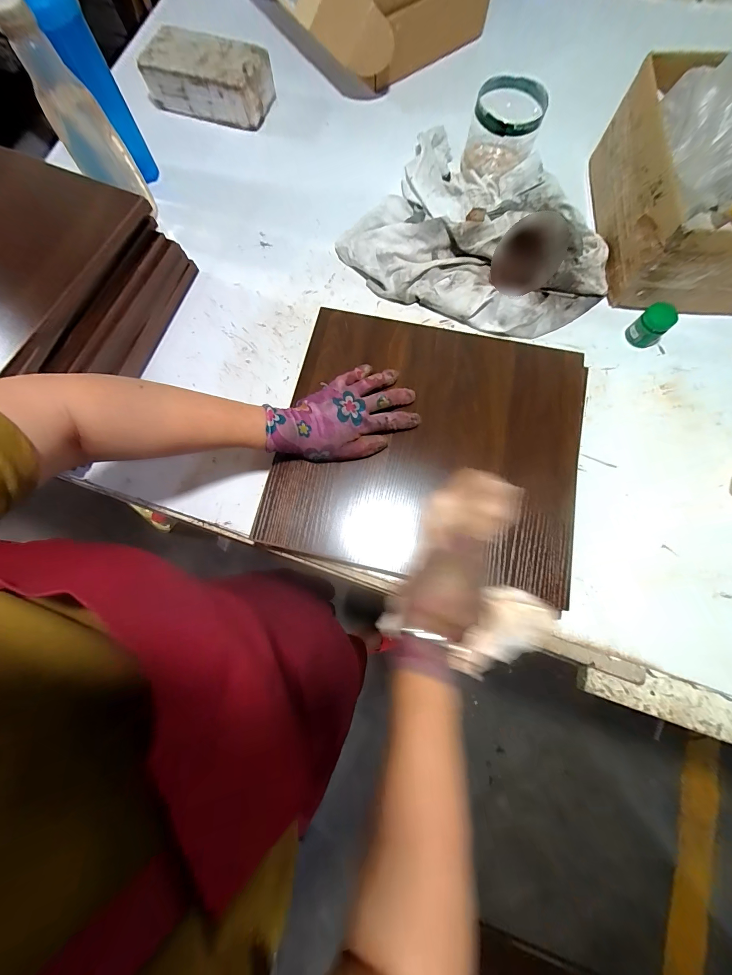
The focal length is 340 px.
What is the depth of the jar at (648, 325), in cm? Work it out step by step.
Edges: (631, 346), (672, 305)
Real size ≈ 8.1 cm
Size in pixels = √((672 - 631)² + (346 - 305)²) = 58 px
Distance = focal length · real size / size in pixels = 340 · 8.1 / 58 = 47.5 cm
